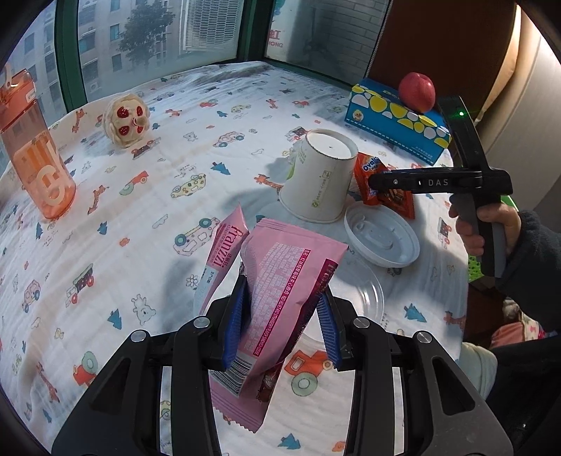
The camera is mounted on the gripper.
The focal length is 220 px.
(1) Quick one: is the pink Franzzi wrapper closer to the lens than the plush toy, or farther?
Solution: closer
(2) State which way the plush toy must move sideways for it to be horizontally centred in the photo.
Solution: right
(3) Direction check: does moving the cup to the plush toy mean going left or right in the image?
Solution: left
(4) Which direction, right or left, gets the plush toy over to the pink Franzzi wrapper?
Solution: right
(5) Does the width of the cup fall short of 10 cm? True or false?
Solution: True
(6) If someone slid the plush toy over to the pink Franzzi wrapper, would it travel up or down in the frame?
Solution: down
